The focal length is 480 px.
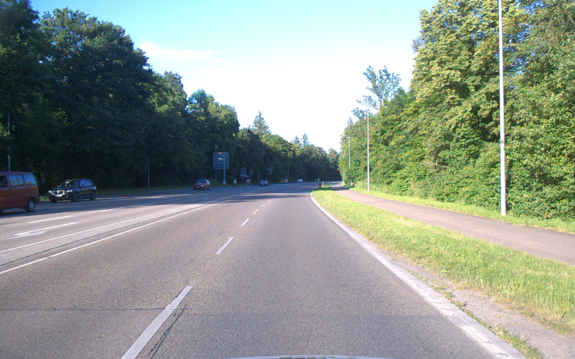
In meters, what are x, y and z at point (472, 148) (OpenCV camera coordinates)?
(9.90, -1.49, 26.62)

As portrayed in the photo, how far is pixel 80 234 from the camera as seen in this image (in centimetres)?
1312

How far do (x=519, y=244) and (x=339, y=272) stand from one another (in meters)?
5.95

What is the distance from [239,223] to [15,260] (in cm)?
820

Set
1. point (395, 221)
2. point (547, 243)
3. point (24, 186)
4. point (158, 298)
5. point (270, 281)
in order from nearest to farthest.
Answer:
point (158, 298) → point (270, 281) → point (547, 243) → point (395, 221) → point (24, 186)

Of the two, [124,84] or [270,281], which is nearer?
[270,281]

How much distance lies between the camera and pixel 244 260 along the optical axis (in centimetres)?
914

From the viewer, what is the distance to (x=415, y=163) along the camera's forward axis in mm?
38764

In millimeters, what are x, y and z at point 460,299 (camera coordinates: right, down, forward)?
(2224, 1549, 6385)

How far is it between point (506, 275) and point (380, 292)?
2.28 meters

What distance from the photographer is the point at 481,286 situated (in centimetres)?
703

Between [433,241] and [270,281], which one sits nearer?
[270,281]

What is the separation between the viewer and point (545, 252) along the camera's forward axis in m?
10.3

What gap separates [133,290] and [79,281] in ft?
3.65

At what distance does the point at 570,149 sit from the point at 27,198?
2265cm

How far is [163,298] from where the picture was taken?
6186mm

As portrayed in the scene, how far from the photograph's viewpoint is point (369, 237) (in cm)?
1265

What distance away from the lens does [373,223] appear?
56.9ft

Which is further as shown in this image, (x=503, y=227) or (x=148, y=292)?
(x=503, y=227)

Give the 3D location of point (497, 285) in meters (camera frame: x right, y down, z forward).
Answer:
(2.95, 1.49, 6.95)

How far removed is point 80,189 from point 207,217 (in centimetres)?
2106

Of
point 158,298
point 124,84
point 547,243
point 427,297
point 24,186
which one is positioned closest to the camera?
point 158,298

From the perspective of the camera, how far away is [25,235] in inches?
516
